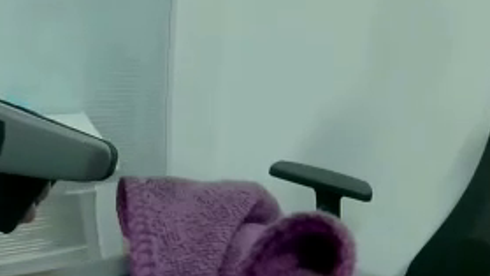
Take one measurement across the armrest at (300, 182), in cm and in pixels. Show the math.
Actual size: about 22.2 cm
Edge pixels: (268, 171), (360, 202)
Size in pixels = sqrt((360 - 268)^2 + (202 - 171)^2) = 97 px
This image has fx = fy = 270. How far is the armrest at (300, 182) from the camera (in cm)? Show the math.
Depth = focal length * actual size / size in pixels = 270 * 22.2 / 97 = 61.8 cm
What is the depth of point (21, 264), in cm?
110.8
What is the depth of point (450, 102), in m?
0.545
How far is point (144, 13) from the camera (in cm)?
118.3
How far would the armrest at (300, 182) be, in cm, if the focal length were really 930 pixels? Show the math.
Depth = focal length * actual size / size in pixels = 930 * 22.2 / 97 = 212.8 cm
